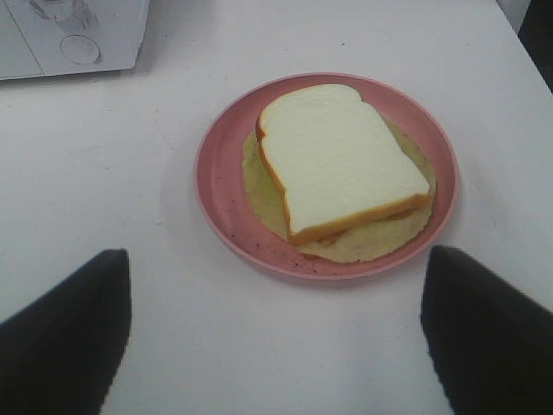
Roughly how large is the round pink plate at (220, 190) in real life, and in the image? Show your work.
Physical size ≈ 20.6 cm
Edge pixels: (196, 176), (458, 176)
Apparent size = 458 − 196 = 262 px
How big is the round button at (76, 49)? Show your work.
Physical size ≈ 3.5 cm
Edge pixels: (60, 49), (98, 49)
Apparent size = 98 − 60 = 38 px
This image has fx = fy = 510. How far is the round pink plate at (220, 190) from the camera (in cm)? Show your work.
Distance = focal length × physical size ÷ apparent size = 510 × 20.6 ÷ 262 = 40.1 cm
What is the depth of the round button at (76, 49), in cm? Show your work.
Distance = focal length × physical size ÷ apparent size = 510 × 3.5 ÷ 38 = 47.0 cm
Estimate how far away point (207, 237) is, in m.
0.406
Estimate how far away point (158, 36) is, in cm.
58.1
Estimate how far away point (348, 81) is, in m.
0.470
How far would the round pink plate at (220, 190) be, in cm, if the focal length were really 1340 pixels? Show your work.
Distance = focal length × physical size ÷ apparent size = 1340 × 20.6 ÷ 262 = 105.4 cm
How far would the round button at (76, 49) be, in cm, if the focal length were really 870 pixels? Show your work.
Distance = focal length × physical size ÷ apparent size = 870 × 3.5 ÷ 38 = 80.1 cm
